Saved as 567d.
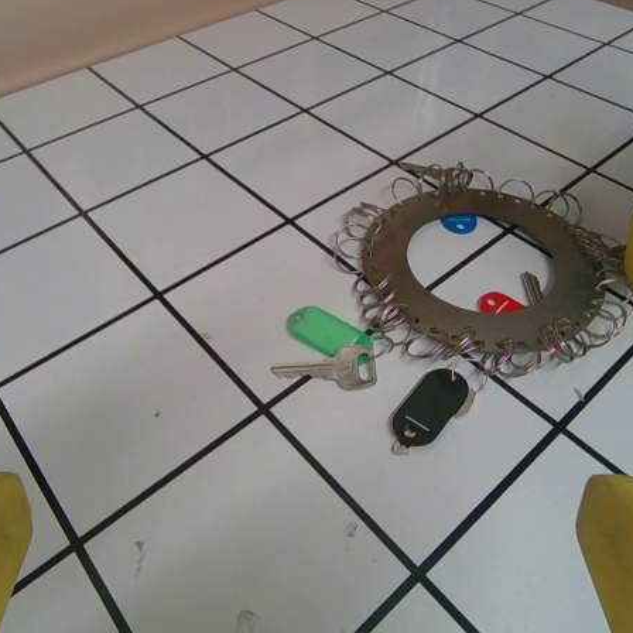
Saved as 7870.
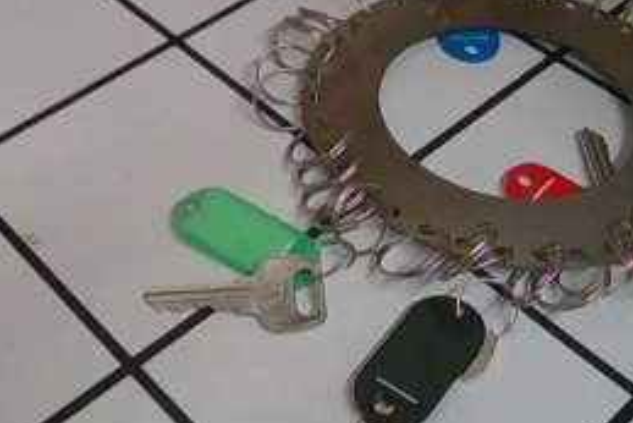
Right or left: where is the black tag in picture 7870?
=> Right
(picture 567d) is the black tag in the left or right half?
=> Right
